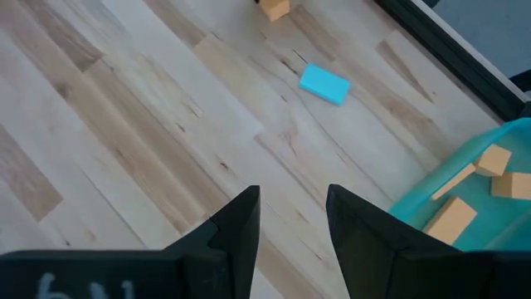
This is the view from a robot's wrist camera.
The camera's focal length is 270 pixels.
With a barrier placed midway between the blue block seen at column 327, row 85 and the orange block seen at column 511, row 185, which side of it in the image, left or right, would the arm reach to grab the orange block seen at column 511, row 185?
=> right
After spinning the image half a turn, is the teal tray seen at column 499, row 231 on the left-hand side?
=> yes
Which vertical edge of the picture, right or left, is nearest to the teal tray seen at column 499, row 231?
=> right
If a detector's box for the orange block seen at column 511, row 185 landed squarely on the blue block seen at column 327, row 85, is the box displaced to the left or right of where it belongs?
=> left
